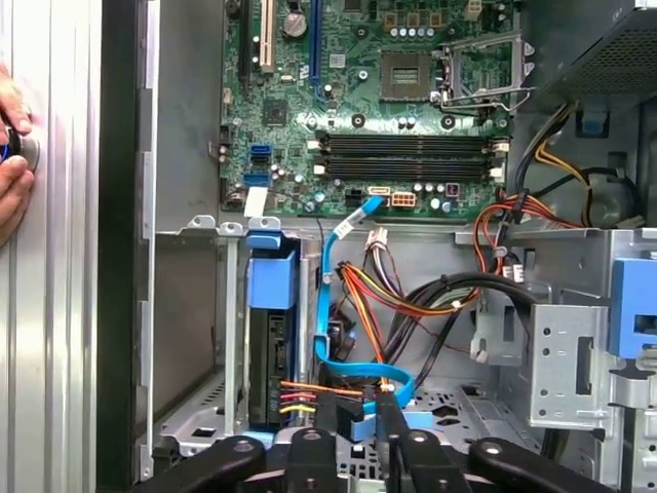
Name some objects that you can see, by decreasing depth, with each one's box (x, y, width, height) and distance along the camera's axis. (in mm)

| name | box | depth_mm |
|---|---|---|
| green motherboard | [218, 0, 298, 222] | 349 |
| black RAM slot | [324, 157, 164, 25] | 343 |
| multicolored wire bundle | [473, 194, 108, 80] | 300 |
| blue plastic bracket | [248, 251, 50, 59] | 214 |
| blue flat cable | [315, 196, 99, 218] | 213 |
| multicolored wire bundle | [279, 381, 83, 33] | 213 |
| blue plastic bracket | [246, 232, 36, 19] | 209 |
| blue plastic bracket | [609, 259, 48, 100] | 185 |

